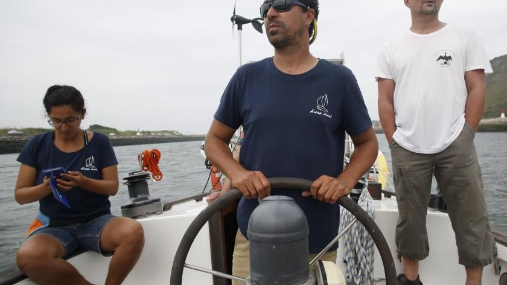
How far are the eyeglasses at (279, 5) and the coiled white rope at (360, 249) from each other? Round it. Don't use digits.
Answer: four feet
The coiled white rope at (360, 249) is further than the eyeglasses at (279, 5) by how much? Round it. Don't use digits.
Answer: two feet
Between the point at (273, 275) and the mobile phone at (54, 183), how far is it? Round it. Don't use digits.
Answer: four feet
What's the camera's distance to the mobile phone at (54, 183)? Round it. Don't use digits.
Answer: five feet
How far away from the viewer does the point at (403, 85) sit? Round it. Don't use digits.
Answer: six feet
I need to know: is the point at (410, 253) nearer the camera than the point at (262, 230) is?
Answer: no
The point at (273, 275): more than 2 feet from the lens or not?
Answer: yes
